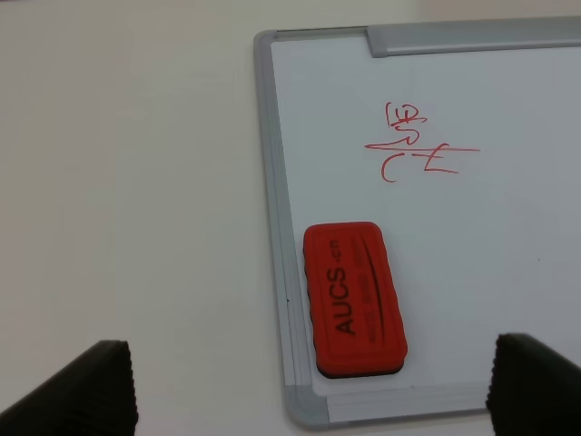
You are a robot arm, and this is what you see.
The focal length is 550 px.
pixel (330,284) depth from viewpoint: 0.38 metres.
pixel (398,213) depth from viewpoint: 0.44 metres.
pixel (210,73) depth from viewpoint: 0.55 metres.
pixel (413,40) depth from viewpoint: 0.57 metres.
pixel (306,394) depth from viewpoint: 0.35 metres.
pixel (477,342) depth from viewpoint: 0.37 metres.
